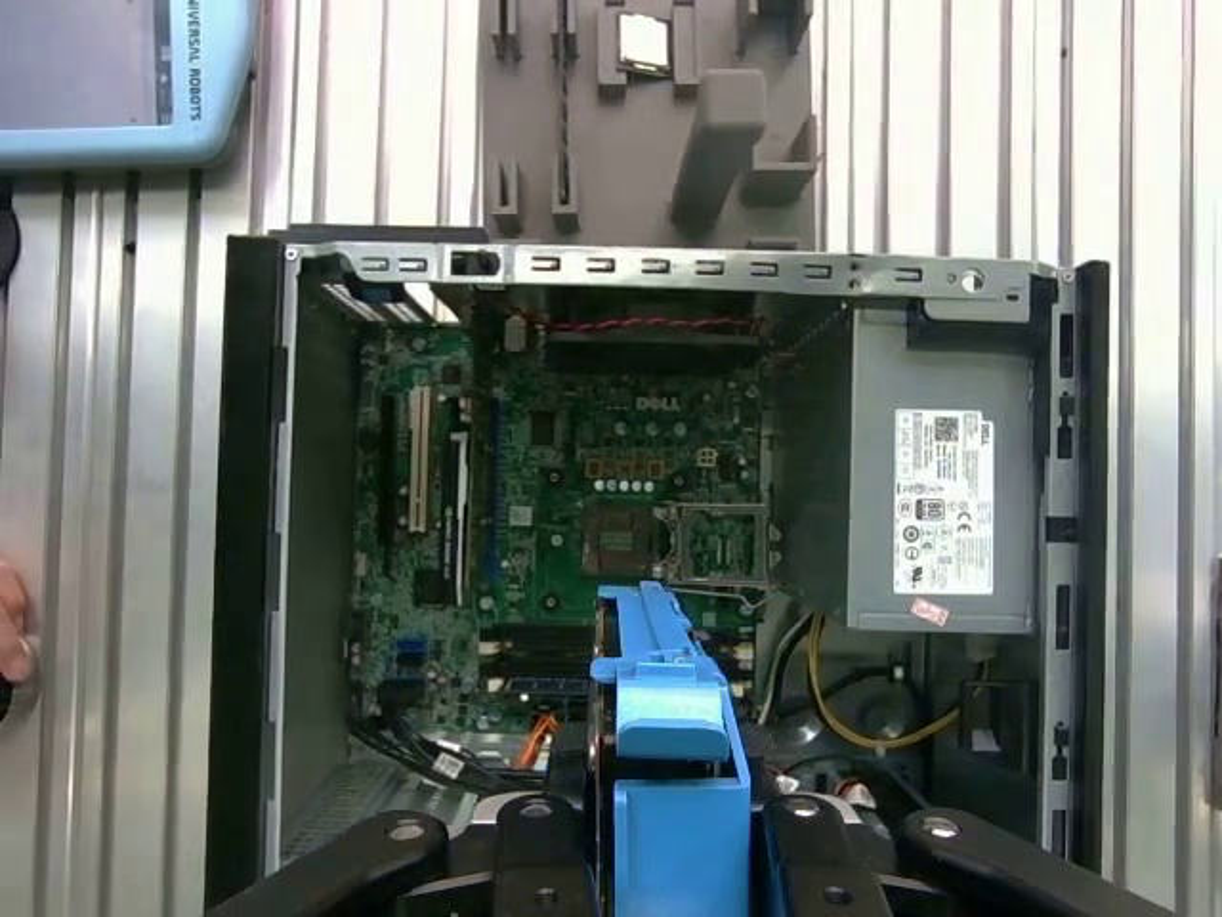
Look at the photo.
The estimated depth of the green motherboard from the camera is 18.0 inches.
